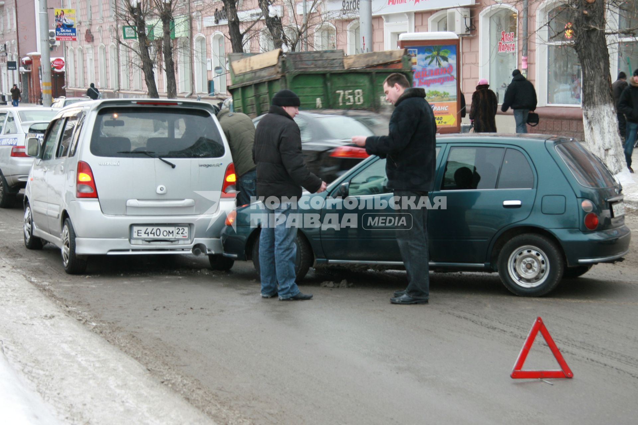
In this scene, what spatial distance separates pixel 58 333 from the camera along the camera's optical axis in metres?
5.69

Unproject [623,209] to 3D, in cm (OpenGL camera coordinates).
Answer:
(271, 3, -716)

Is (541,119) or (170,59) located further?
(170,59)

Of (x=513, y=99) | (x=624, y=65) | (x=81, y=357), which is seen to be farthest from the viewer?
(x=624, y=65)

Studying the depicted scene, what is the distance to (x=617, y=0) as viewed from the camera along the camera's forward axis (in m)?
15.8

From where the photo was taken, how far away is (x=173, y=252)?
7.95 meters

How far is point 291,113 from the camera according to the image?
6.88 metres

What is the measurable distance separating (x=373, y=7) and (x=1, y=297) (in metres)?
23.2

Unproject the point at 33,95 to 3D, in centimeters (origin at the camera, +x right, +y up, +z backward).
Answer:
(-2413, 988, -6788)

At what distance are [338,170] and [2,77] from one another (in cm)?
7598

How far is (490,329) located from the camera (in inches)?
229

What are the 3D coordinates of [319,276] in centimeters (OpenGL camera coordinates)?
(1, -65, -812)

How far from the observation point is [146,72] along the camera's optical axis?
1351 inches

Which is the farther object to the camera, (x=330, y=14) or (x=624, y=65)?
(x=330, y=14)

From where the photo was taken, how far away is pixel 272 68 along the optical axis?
47.9 ft

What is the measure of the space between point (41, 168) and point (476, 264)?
203 inches

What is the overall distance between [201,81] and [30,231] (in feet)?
106

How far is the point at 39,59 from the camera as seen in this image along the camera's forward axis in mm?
64938

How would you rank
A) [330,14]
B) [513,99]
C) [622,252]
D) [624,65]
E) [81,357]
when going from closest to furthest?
1. [81,357]
2. [622,252]
3. [513,99]
4. [624,65]
5. [330,14]

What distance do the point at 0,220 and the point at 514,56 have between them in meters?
16.3

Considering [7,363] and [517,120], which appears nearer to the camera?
[7,363]

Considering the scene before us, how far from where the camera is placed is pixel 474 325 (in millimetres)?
5961

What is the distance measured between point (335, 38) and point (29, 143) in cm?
2276
